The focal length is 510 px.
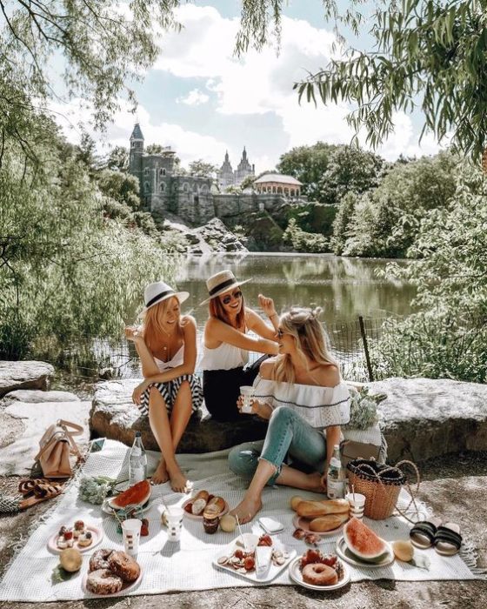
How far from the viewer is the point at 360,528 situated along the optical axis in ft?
8.13

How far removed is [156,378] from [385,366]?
472cm

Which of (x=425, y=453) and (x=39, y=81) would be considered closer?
(x=425, y=453)

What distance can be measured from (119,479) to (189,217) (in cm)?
5313

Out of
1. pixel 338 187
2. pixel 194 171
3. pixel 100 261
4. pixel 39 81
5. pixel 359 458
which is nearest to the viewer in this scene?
pixel 359 458

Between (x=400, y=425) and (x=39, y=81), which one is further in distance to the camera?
(x=39, y=81)

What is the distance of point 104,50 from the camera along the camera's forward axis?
6387 millimetres

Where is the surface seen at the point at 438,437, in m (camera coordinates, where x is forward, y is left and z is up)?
(3.69, -1.40, -0.95)

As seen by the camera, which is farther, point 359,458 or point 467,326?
point 467,326

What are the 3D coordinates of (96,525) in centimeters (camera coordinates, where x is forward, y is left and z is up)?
(275, 78, -118)

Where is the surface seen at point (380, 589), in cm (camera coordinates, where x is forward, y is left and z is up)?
(225, -60, -125)

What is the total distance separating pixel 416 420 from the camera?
3.65m

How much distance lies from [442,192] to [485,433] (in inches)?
1204

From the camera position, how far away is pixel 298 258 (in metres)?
42.5

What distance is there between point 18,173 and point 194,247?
4110 centimetres

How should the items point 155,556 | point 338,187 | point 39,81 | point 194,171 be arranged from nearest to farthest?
point 155,556 → point 39,81 → point 338,187 → point 194,171

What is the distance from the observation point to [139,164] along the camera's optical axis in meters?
56.0

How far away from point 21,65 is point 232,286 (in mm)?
4669

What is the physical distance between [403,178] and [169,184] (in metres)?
28.7

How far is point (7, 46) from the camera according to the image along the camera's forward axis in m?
6.14

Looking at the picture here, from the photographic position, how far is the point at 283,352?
3.05 meters

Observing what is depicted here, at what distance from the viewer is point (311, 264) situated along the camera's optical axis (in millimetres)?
35938

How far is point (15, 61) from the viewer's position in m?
6.14
